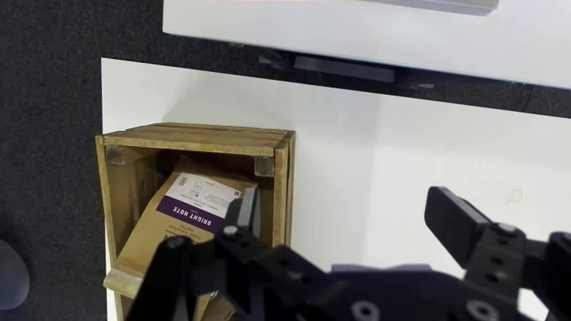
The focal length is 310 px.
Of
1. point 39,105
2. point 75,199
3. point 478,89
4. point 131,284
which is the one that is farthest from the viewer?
point 75,199

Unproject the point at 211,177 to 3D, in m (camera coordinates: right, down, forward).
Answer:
(-0.101, 0.025, 0.447)

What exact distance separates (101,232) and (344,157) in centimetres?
148.7

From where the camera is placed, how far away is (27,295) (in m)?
1.677

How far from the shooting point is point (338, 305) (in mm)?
72

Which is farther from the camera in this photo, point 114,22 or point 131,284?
point 114,22

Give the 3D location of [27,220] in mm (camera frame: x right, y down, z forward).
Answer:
(-1289, 306, 1558)

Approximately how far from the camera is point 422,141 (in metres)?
0.440

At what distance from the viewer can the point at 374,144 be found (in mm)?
450

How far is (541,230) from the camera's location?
44.6 cm

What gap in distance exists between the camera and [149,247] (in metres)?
0.392

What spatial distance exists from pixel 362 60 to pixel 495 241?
35.6cm

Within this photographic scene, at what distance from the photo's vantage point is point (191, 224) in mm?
412

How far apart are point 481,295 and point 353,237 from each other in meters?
0.430

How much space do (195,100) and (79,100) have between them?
1.180 meters

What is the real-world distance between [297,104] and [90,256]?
1596 mm

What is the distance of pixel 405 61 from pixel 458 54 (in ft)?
0.214

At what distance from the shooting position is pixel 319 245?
1.639 ft

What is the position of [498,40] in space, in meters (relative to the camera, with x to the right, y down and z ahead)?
(0.276, -0.152, 0.388)

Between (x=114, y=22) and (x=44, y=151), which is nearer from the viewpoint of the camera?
(x=114, y=22)

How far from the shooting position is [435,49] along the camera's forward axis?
1.310 ft

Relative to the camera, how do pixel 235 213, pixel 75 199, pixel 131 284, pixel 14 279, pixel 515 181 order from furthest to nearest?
pixel 14 279
pixel 75 199
pixel 515 181
pixel 131 284
pixel 235 213

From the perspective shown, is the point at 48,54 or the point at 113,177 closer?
the point at 113,177
